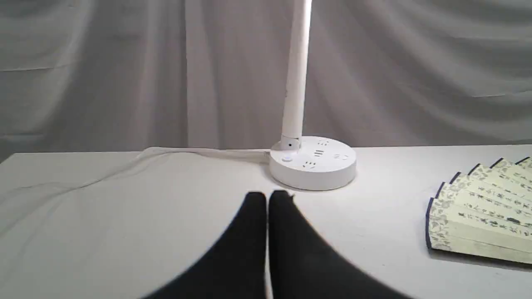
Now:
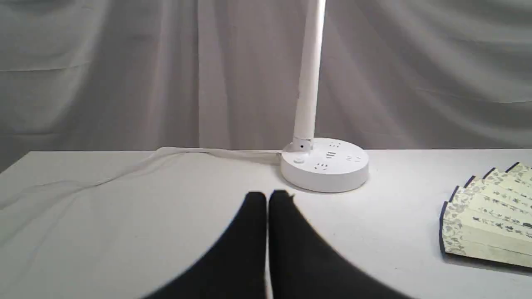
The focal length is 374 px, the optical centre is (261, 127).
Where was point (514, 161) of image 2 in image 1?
[498, 157]
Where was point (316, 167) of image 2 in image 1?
[304, 165]
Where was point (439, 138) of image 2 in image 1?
[426, 135]
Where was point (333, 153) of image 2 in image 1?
[321, 152]
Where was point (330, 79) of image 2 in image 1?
[318, 78]
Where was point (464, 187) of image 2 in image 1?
[449, 184]
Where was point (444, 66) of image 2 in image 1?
[430, 64]
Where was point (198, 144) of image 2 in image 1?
[186, 144]
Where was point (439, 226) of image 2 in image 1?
[426, 222]
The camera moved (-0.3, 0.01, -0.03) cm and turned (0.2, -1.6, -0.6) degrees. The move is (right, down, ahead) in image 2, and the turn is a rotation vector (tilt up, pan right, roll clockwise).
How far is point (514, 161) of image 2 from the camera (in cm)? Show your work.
In image 1: (498, 157)
Lens distortion: small
With the camera's turn undone = (498, 157) rotated by (-0.2, 1.6, 0.6) degrees = (513, 161)
Shift in x = 513 - 514 = -1 px, too small to triangulate
Depth ≈ 66.3 cm
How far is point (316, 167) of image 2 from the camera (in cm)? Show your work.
In image 1: (304, 165)
Lens distortion: small
With the camera's turn undone = (304, 165) rotated by (-0.2, 1.6, 0.6) degrees = (314, 167)
Shift in x = 314 - 316 = -2 px, too small to triangulate
Depth ≈ 57.9 cm
